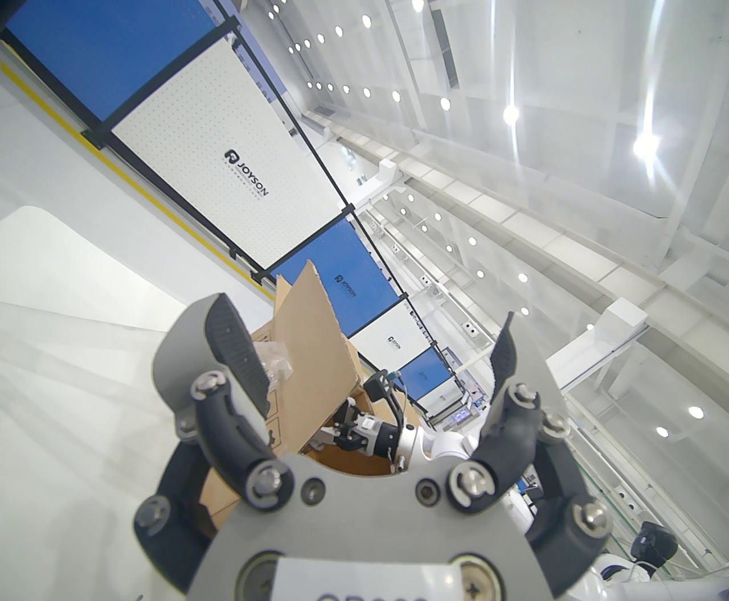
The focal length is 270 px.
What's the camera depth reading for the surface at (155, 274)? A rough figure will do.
144 cm

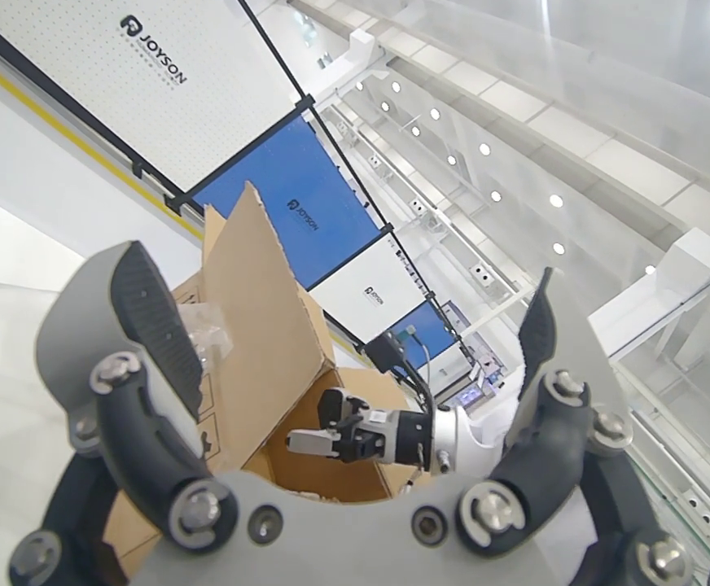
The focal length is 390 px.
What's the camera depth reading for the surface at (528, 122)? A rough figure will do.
630 cm

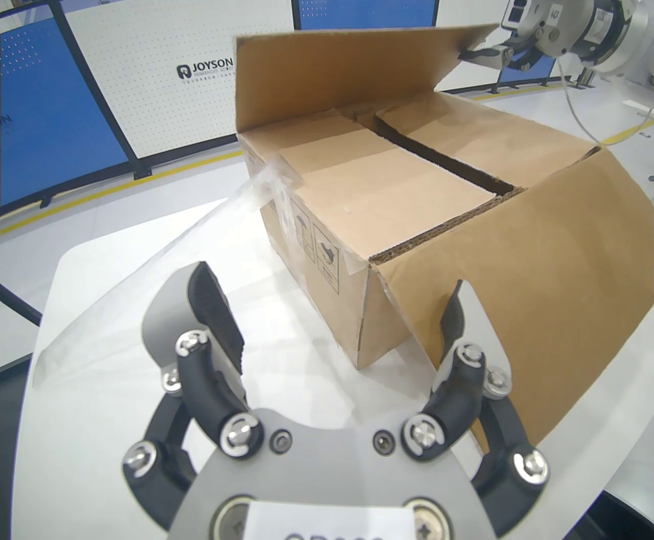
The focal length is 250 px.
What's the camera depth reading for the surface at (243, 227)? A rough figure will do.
41 cm

